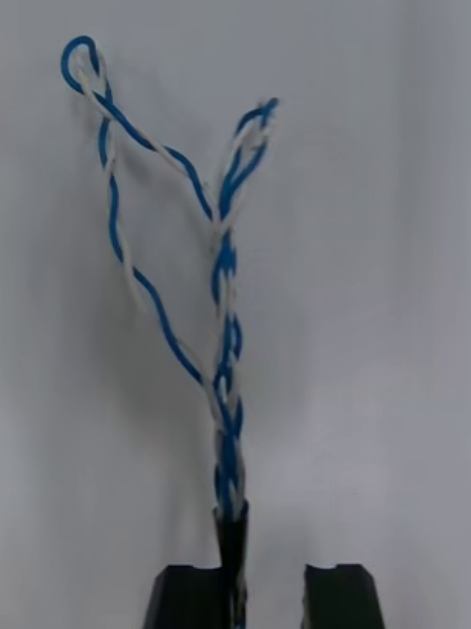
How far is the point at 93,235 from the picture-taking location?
110mm

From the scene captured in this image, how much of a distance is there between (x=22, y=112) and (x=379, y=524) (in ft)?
0.357

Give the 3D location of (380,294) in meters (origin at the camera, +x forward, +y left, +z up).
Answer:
(0.114, -0.028, 0.004)

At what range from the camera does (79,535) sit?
13.5 cm

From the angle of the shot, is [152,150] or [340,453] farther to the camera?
[340,453]

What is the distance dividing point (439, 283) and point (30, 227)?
76 mm

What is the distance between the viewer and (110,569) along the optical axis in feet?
0.454

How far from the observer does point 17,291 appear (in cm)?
11.4

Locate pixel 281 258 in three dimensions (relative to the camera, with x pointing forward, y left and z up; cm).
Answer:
(11.2, -0.9, 1.0)

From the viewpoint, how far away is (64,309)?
11.5 cm

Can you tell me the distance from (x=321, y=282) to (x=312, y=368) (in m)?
0.018

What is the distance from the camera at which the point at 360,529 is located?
0.134 meters

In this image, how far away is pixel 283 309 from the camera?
0.115 m

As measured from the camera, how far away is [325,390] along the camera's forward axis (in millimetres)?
122

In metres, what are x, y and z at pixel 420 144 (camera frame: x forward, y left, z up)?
(0.104, -0.032, 0.030)

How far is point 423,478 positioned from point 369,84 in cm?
8.1

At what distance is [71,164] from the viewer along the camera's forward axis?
106 millimetres

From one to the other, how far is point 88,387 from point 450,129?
8.3cm

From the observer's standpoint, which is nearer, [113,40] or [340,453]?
[113,40]

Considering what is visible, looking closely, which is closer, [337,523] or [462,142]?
[462,142]

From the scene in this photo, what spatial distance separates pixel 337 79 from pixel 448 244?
0.120 feet
